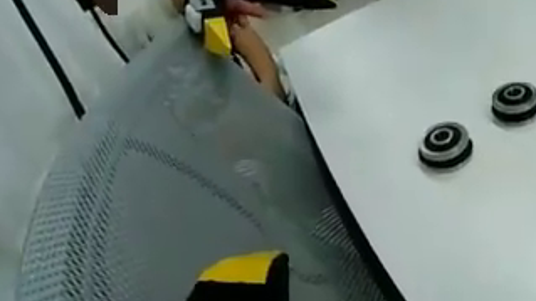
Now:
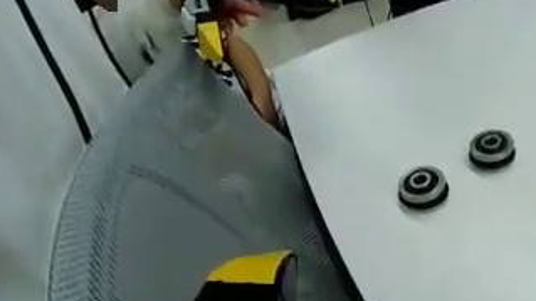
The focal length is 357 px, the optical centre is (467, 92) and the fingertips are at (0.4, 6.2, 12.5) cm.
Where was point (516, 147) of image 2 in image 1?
out of view
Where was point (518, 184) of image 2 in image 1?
out of view
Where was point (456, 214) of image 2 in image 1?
[479, 172]
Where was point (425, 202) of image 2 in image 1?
[447, 160]
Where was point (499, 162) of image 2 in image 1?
[524, 113]
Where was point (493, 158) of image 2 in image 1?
[517, 110]
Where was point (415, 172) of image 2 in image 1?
[436, 128]
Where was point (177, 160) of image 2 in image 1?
[180, 139]
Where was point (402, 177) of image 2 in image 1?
[422, 135]
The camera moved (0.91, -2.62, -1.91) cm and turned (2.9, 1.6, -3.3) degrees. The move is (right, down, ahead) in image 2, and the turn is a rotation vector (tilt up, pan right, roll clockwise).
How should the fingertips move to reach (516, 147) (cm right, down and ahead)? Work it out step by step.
Same point in image 1: out of view, so can't triangulate
Estimated depth: about 35.1 cm
Right of the camera: about 5.0 cm
Down from the camera: about 5.5 cm
Offset = (right, down, depth) - fingertips = (5.0, 5.5, 35.1) - (0.4, 6.2, 12.5) = (4.6, -0.7, 22.6) cm
Is that point where the fingertips would close? no
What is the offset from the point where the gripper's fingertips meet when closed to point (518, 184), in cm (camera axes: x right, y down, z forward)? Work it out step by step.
Same point in image 1: out of view, so can't triangulate
Estimated depth: about 30.8 cm
Right of the camera: about 4.6 cm
Down from the camera: about 8.2 cm
Offset = (right, down, depth) - fingertips = (4.6, 8.2, 30.8) - (0.4, 6.2, 12.5) = (4.2, 2.0, 18.3) cm
Is that point where the fingertips would close? no
